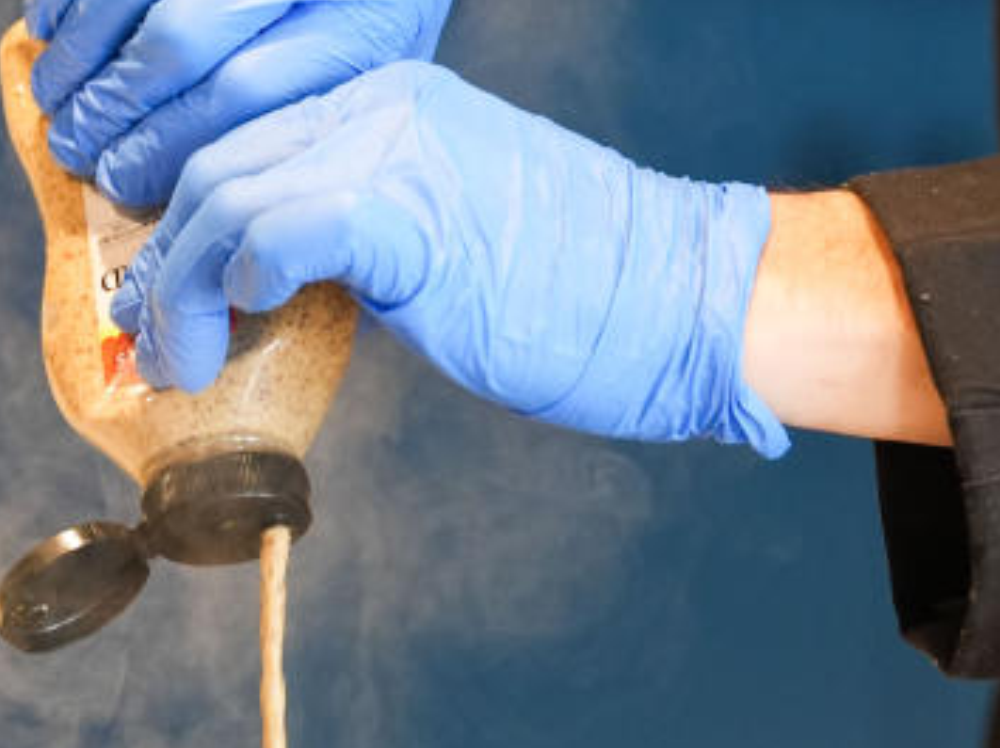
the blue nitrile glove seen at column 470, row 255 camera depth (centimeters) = 113.6
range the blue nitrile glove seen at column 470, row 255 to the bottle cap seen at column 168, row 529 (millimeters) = 101
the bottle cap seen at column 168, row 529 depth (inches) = 44.6
